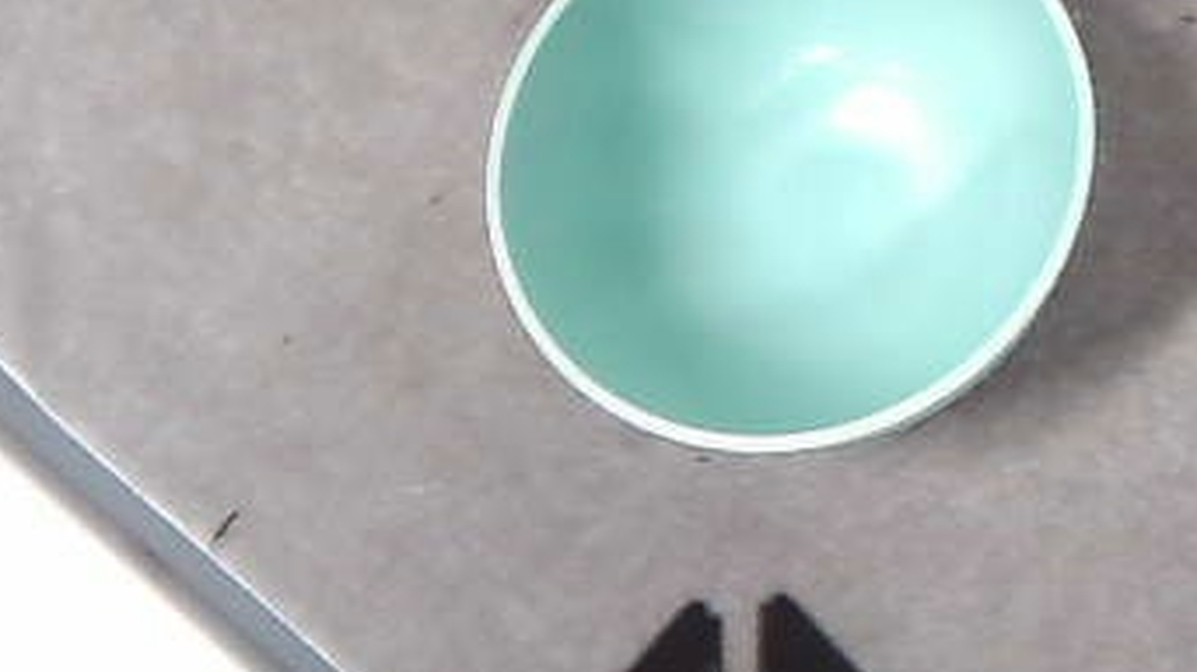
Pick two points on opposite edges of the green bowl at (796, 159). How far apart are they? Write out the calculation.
Real size ≈ 11.9 cm
Opposite edges: (488, 162), (1093, 162)
Size in pixels = 1093 - 488 = 605 px
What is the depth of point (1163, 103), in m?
0.345
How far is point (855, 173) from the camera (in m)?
0.353
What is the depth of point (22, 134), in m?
0.427
